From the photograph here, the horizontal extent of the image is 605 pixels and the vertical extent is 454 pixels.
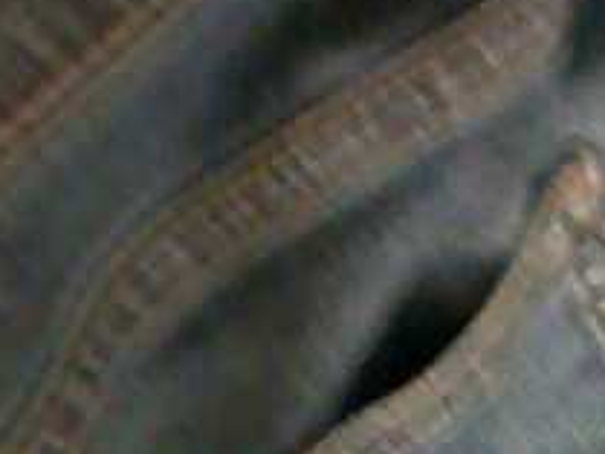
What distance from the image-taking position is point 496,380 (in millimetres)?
157

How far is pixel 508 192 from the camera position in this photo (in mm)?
147

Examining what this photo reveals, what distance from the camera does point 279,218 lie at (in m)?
0.14

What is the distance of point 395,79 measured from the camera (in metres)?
0.14

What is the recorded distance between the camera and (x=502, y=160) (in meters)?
0.14

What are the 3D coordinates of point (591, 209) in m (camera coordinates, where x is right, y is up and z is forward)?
(0.047, 0.003, 0.154)

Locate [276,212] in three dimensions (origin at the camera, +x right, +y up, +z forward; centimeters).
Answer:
(-0.4, 0.2, 13.7)

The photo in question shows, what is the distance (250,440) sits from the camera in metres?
0.14

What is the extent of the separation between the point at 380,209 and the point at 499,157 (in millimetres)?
21

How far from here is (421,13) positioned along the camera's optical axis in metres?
0.13

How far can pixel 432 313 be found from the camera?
5.86 inches

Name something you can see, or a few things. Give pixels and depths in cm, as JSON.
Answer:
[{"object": "waistband", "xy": [96, 44], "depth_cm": 12.2}]

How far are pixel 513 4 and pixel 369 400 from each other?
64mm

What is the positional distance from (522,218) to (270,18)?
5.2 cm
